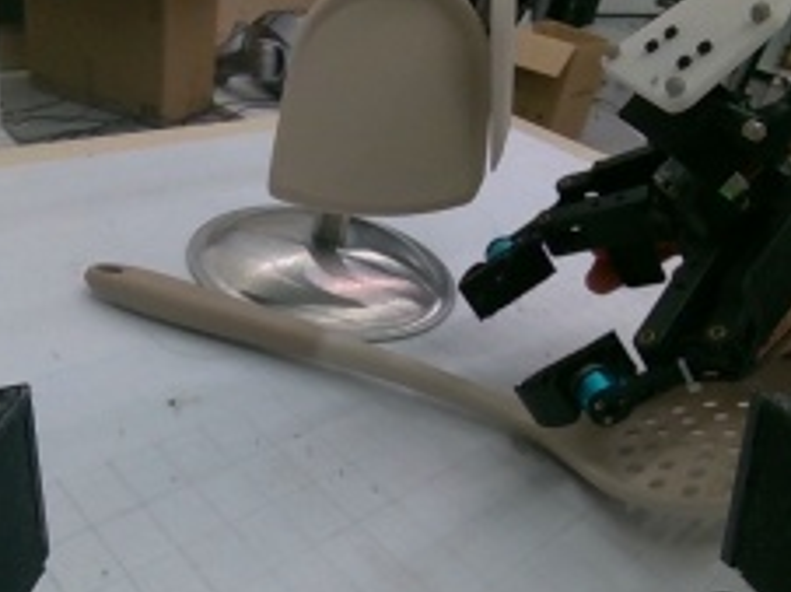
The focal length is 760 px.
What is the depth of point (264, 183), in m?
0.512
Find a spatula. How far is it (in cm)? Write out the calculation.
Position in the image: (383, 124)
Opposite edges: (285, 87), (488, 87)
Size in pixels = 488 - 285 = 203 px
Actual size ~ 8.6 cm
Distance from the camera = focal length * actual size / size in pixels = 760 * 8.6 / 203 = 32.2 cm
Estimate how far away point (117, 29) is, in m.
2.219
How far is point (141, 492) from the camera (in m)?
0.271
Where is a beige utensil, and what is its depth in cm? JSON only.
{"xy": [656, 460], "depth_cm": 31.0}
